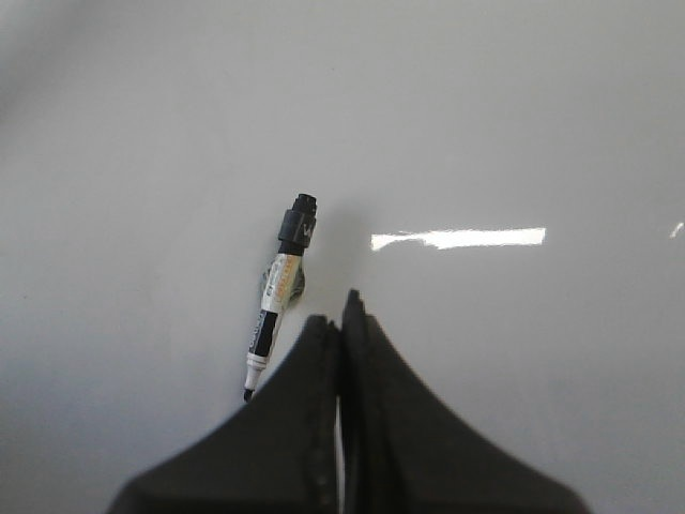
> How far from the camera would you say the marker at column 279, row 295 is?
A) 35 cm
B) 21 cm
A
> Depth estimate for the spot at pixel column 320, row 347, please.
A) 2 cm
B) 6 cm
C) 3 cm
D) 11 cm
D
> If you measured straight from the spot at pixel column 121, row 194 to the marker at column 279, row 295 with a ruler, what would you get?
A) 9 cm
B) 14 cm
B
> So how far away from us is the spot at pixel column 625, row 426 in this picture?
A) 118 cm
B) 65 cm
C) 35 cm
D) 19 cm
C
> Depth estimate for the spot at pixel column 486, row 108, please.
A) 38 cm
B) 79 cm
A
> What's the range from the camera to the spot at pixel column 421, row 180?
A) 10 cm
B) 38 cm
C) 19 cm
B
